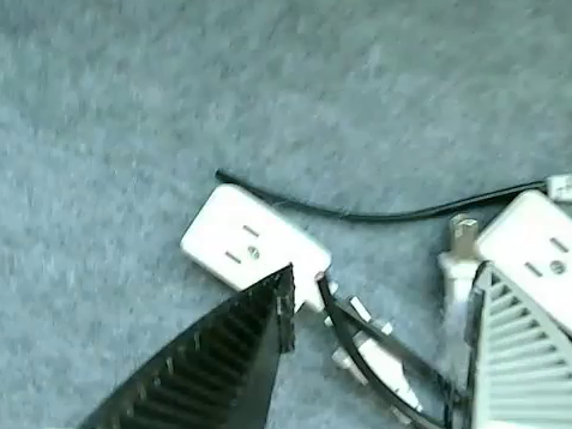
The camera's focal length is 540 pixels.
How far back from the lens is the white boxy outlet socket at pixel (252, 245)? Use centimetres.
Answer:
19.4
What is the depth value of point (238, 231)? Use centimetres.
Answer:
19.4
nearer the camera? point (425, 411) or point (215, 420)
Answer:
point (215, 420)
